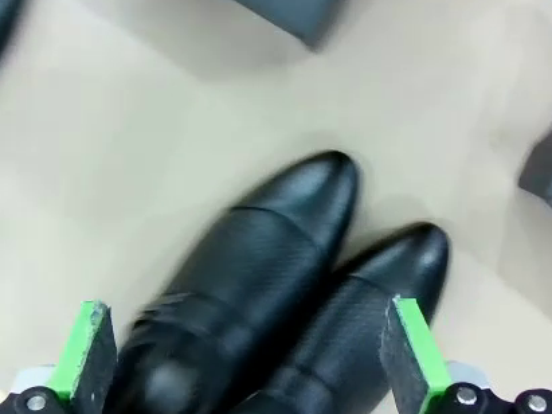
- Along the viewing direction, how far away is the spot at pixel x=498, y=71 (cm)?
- roughly 37 cm
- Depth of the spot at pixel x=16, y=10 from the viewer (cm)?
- roughly 37 cm
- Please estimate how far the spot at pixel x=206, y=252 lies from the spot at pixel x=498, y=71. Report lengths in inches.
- roughly 11 in
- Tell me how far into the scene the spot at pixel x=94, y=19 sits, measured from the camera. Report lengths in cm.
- roughly 38 cm
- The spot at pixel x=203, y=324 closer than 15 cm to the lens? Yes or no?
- no
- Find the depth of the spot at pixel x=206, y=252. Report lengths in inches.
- roughly 12 in
